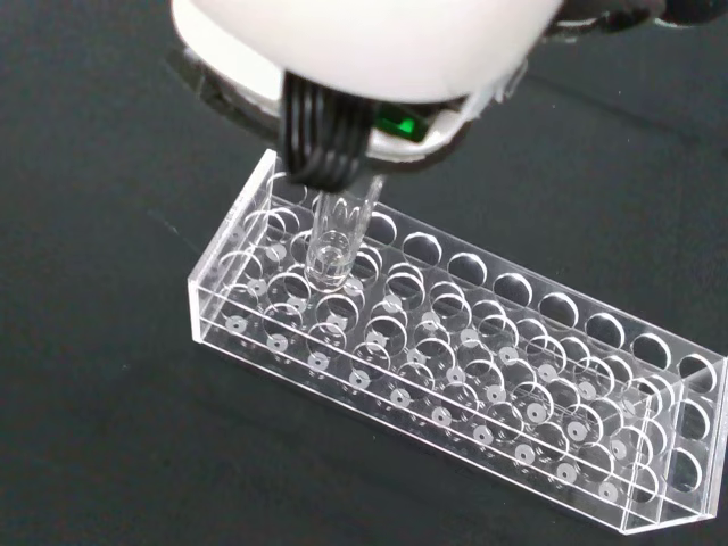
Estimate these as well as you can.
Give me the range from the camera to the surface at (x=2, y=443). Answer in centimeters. approximately 32 cm
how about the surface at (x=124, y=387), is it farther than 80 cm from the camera no
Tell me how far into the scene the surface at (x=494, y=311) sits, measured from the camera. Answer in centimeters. approximately 39 cm
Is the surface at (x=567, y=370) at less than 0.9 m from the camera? yes
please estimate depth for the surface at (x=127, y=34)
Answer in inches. approximately 17 in
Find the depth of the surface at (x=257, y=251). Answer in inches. approximately 15 in
